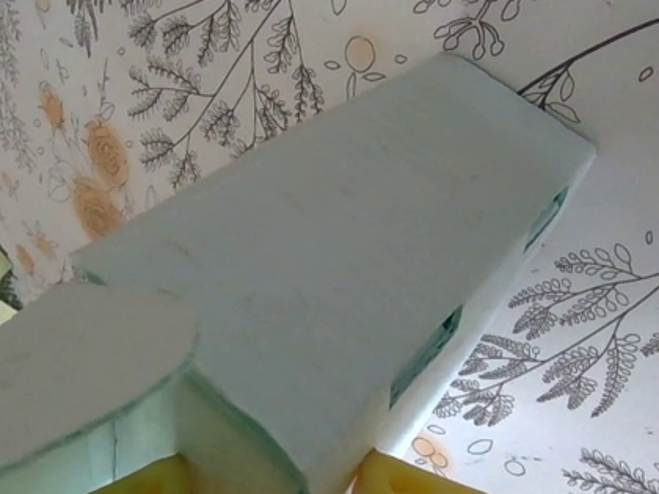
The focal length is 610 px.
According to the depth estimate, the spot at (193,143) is 21 centimetres from the camera.
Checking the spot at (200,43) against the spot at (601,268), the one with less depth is the spot at (601,268).
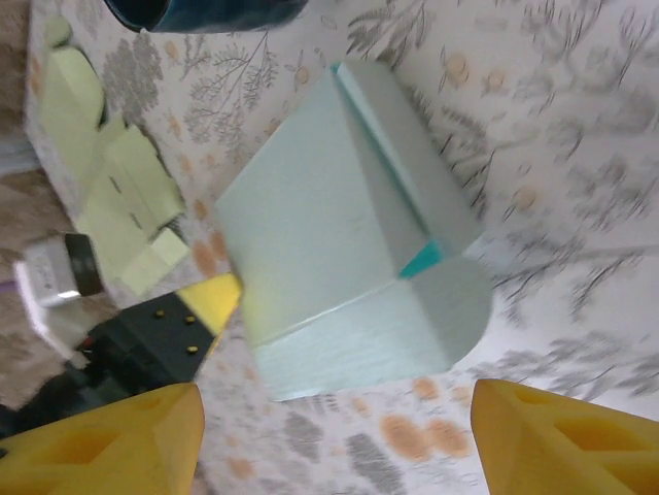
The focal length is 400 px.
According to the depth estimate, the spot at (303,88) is 25 centimetres from the camera.
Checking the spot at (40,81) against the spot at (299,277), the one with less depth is the spot at (299,277).
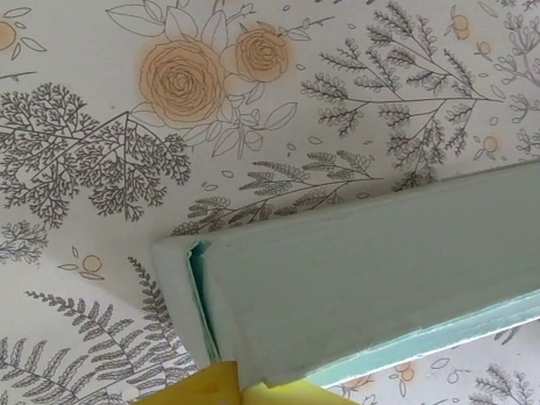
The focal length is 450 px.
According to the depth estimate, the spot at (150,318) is 19 centimetres from the camera.
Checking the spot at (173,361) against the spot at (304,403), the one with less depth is the spot at (304,403).
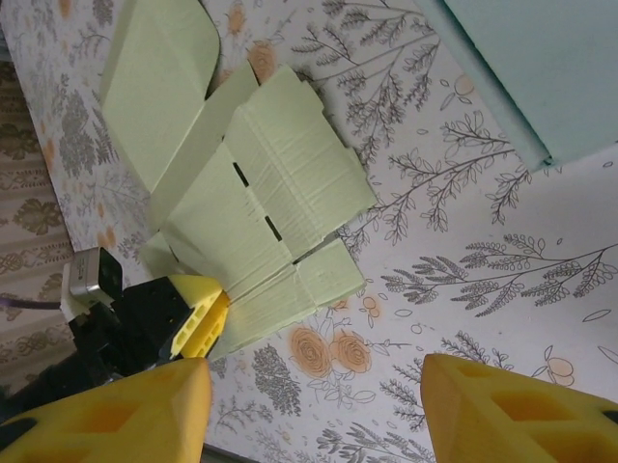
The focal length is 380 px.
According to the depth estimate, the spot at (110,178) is 46 centimetres from the camera.
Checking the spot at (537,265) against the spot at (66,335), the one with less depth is the spot at (537,265).
